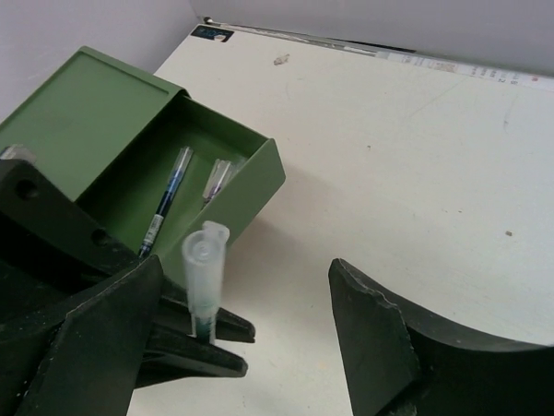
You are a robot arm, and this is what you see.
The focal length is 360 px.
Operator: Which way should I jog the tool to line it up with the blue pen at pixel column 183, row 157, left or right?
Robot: left
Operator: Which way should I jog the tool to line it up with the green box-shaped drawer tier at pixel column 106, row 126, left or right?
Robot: left
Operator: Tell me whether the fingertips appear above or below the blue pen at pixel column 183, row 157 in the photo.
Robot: below
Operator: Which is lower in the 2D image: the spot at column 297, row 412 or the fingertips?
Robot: the spot at column 297, row 412
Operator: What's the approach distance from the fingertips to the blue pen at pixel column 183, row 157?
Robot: 22.5 cm
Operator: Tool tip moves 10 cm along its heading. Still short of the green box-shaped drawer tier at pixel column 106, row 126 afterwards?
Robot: yes
